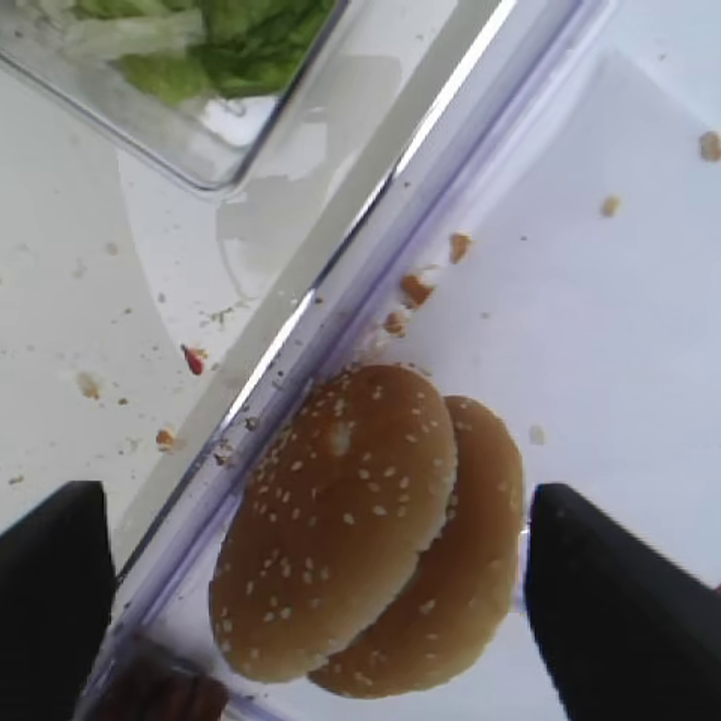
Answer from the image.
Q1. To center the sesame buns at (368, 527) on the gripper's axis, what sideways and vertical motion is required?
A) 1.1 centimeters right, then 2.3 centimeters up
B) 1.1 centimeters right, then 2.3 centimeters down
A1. B

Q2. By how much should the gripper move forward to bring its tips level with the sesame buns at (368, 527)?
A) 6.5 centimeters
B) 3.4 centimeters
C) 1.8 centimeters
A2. B

